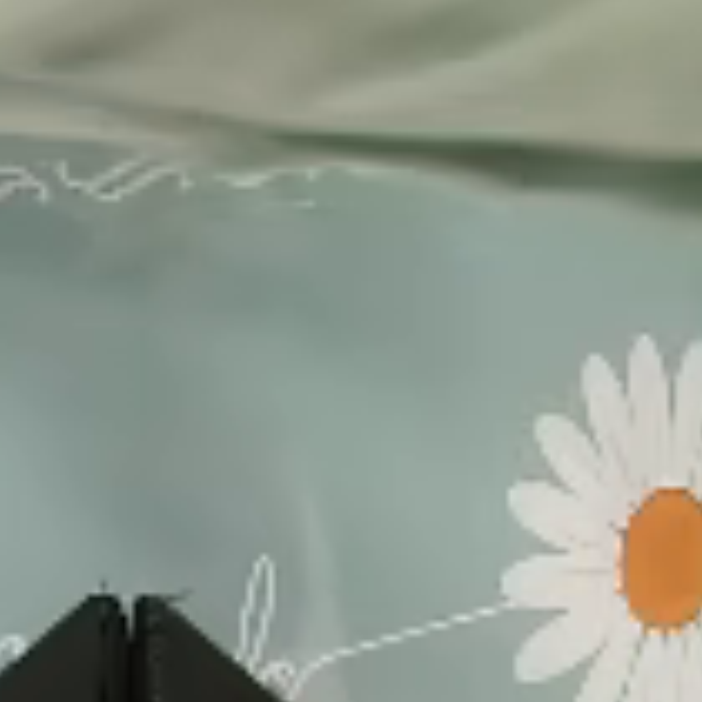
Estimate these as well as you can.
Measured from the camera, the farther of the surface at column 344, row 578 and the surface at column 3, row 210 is the surface at column 344, row 578.
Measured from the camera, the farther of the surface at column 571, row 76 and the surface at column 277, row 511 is the surface at column 571, row 76.
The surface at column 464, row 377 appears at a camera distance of 39.5 centimetres.
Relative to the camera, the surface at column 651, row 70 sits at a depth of 43.7 centimetres.
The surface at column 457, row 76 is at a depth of 39.7 centimetres.
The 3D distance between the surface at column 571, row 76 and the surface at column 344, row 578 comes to 14.2 centimetres.
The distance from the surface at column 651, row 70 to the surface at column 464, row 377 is 10.3 centimetres.
